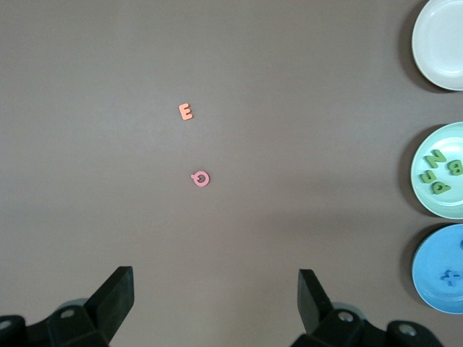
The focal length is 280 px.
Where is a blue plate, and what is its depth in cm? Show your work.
Position in the image: (438, 262)
Edges: (437, 231), (437, 309)
Span in pixels = 309 - 231 = 78 px
Actual span ≈ 17.0 cm
Depth = focal length · actual span / span in pixels = 280 · 17.0 / 78 = 61.0 cm
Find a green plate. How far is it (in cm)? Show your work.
Position in the image: (436, 164)
Edges: (436, 130), (436, 214)
Span in pixels = 214 - 130 = 84 px
Actual span ≈ 17.2 cm
Depth = focal length · actual span / span in pixels = 280 · 17.2 / 84 = 57.3 cm
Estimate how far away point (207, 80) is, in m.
0.579
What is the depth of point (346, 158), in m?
0.589
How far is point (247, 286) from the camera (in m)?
0.626
